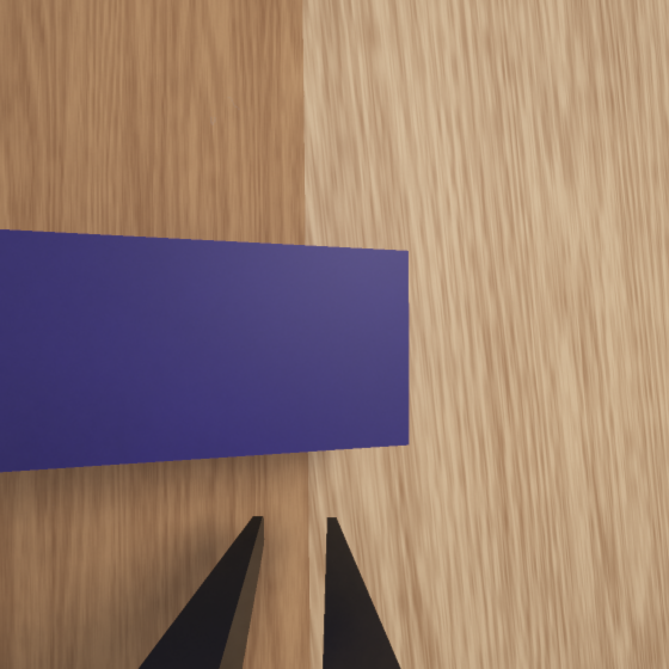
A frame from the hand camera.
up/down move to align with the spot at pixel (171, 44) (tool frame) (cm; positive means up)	+14.2
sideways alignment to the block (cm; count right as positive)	-2.1
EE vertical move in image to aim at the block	up
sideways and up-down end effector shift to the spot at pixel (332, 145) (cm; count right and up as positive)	+1.1, +11.1
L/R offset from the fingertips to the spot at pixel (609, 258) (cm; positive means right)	+13.0
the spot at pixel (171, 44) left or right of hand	left
